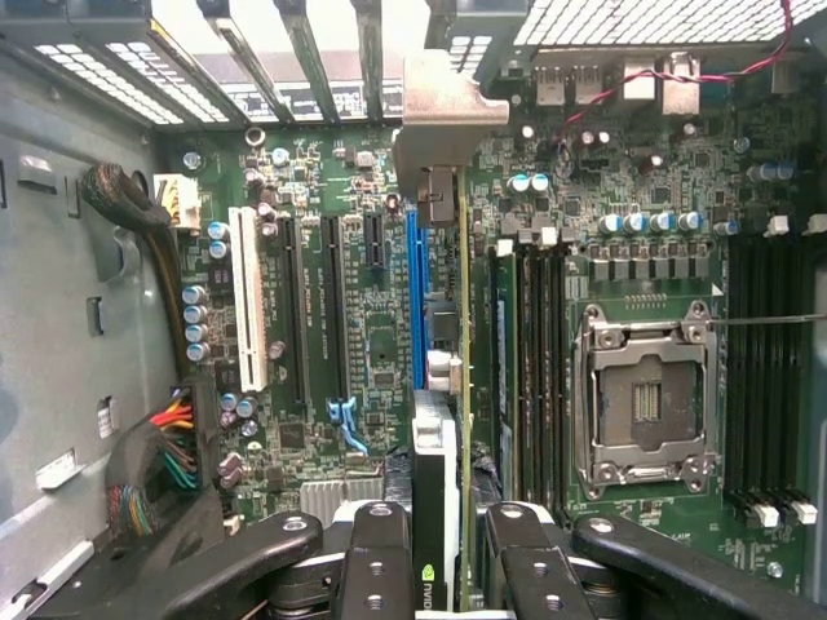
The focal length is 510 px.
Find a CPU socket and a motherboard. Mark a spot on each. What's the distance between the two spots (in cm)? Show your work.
CPU socket: at (644, 375), depth: about 25.9 cm
Motherboard: at (610, 220), depth: about 24.5 cm
Difference across the image: about 8.0 cm
Depth difference = 25.9 - 24.5 = 1.4 cm
Distance = sqrt(difference across the image^2 + depth difference^2) = sqrt(8.0^2 + 1.4^2) = 8.1 cm
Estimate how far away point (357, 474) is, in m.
0.257
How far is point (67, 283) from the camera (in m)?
0.172
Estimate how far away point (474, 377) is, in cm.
25.6
